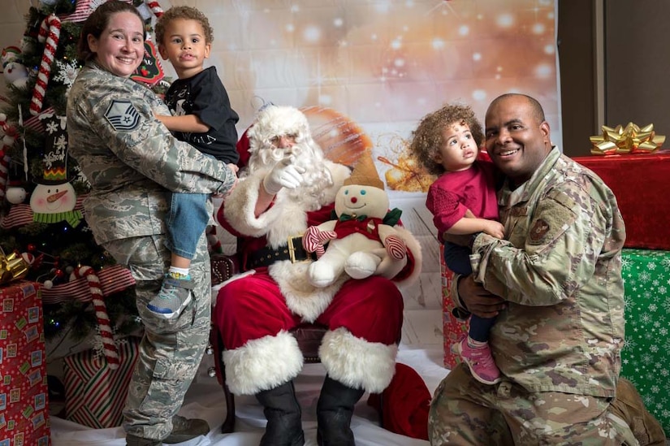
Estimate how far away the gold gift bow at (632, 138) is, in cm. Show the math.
Opposite edges: (590, 140), (665, 136)
Real span ≈ 31.6 cm
Span in pixels = √((665 - 590)² + (140 - 136)²) = 75 px
Focal length ≈ 560 px
Depth = focal length · real span / span in pixels = 560 · 31.6 / 75 = 235.9 cm
